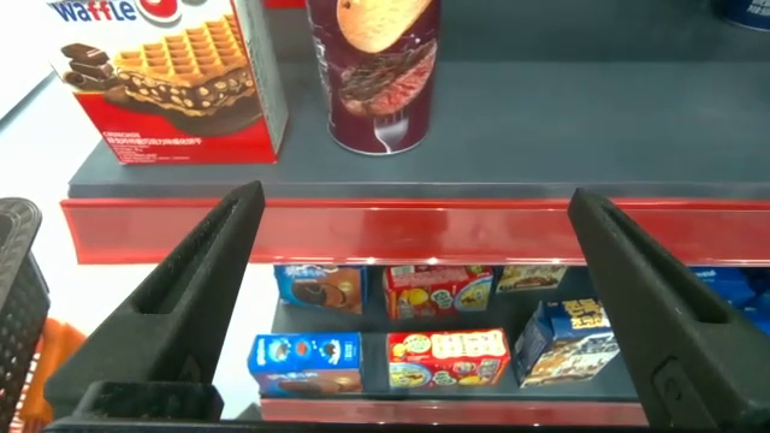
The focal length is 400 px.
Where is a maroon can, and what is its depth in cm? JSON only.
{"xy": [375, 72], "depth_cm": 19.2}
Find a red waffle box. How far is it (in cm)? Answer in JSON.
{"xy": [175, 79], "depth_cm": 18.7}
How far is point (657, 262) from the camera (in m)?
0.094
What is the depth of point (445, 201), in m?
0.211
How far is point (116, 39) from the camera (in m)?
0.173
